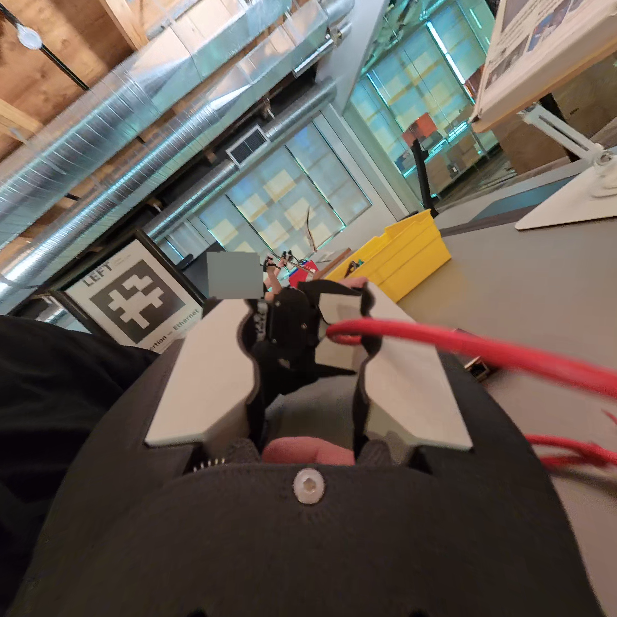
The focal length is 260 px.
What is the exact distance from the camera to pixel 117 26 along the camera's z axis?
7.154 feet

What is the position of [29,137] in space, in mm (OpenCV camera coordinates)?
(-2449, -1506, 2274)

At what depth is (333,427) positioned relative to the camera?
0.315 metres

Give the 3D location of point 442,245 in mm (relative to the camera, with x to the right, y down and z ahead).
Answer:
(250, -117, 483)

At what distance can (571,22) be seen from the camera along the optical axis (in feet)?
0.821

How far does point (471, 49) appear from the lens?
470.5cm

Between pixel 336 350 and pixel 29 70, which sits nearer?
pixel 336 350

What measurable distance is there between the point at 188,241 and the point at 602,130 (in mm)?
5606

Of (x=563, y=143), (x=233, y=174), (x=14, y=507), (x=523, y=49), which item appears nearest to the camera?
(x=14, y=507)

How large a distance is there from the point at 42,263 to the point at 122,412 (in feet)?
14.030

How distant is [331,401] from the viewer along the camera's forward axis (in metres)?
0.369

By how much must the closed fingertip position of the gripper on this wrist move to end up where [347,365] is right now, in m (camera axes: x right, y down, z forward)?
(0.033, 0.064, 0.069)

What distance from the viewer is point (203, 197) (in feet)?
14.560

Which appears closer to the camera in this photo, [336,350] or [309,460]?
[309,460]

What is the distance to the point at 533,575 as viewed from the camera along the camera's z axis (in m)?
0.040

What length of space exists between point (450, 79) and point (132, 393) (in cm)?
704.1

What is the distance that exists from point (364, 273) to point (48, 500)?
1.541 ft

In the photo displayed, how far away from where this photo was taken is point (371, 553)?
42 millimetres

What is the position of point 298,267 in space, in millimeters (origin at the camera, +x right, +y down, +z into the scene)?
(-85, -355, 2244)

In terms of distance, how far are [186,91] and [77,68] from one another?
920 millimetres

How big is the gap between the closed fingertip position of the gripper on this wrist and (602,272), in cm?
28.0

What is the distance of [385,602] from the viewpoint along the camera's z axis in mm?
37

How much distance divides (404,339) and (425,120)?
6207 mm

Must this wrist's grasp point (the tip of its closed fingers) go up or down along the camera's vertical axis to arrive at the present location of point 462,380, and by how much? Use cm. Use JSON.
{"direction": "down", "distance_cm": 3.6}

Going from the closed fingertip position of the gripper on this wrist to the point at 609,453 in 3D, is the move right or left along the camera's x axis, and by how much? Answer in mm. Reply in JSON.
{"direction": "right", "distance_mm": 154}

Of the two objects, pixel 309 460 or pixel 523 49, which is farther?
pixel 523 49

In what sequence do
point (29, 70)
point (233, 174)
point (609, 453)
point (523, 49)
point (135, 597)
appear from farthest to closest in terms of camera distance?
point (233, 174) → point (29, 70) → point (523, 49) → point (609, 453) → point (135, 597)
